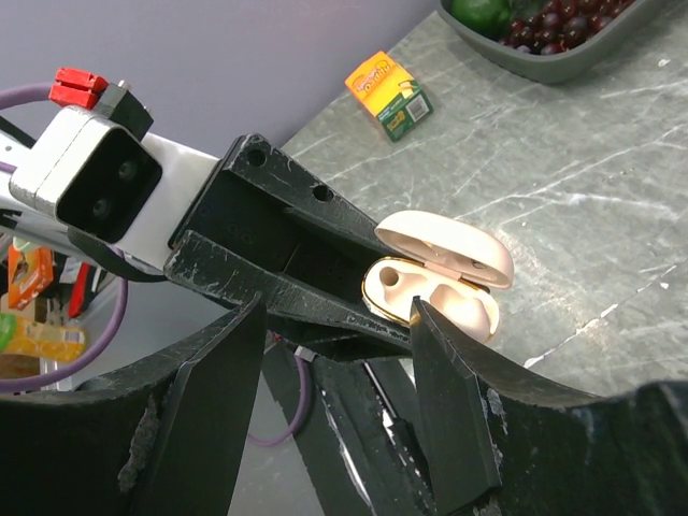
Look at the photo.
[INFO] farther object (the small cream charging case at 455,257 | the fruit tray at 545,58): fruit tray
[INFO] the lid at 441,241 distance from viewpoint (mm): 144
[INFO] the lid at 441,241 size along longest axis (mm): 49
